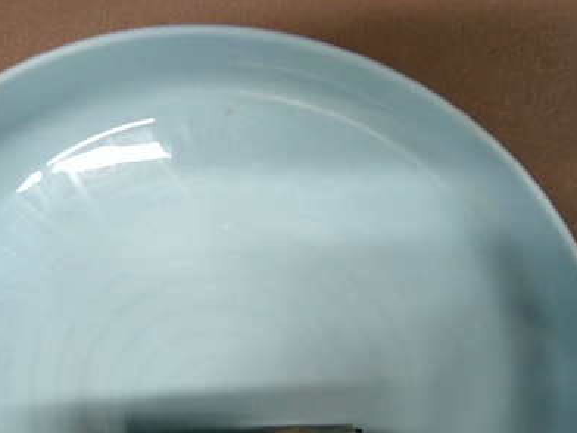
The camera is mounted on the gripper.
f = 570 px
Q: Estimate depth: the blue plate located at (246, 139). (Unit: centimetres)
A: Estimated at 12.8 cm.
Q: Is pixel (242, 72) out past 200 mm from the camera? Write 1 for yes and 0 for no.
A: 0
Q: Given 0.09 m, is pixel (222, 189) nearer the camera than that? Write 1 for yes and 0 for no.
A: 0
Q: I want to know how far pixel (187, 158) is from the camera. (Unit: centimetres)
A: Depth: 13.0 cm.
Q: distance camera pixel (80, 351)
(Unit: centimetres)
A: Estimated at 14.0 cm.
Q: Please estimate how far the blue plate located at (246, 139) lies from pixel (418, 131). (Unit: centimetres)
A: Best guess: 3.7 cm.
